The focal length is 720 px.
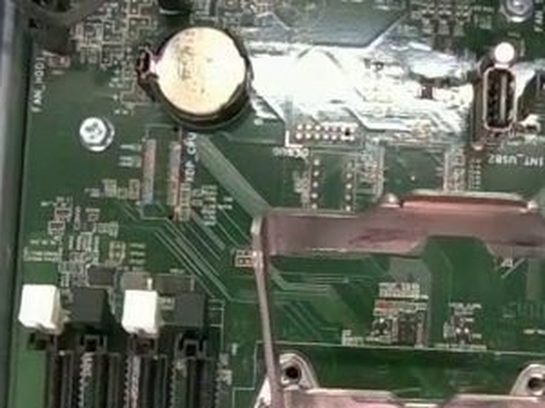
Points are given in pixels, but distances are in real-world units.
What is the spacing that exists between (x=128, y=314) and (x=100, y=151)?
0.143ft

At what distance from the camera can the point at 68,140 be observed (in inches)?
6.89

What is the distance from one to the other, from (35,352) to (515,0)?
0.136m

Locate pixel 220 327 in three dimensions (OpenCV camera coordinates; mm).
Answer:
(-12, 28, 164)

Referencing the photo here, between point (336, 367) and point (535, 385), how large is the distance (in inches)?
1.80

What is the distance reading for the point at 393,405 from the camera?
0.498 ft

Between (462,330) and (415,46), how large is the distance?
2.65 inches

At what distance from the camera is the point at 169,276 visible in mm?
167

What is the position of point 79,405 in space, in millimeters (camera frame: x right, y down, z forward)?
(-43, 45, 161)

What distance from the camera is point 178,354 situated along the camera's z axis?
0.156 meters

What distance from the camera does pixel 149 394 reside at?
160 mm

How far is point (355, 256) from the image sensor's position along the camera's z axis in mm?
163

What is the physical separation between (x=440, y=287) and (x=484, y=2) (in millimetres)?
68

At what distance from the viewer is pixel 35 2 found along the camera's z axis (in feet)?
0.564

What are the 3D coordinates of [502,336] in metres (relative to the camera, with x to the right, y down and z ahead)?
(0.052, 0.030, 0.157)

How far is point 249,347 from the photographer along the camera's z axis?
16.3cm

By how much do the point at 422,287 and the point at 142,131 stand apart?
0.073 metres

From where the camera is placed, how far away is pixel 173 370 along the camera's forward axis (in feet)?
0.527
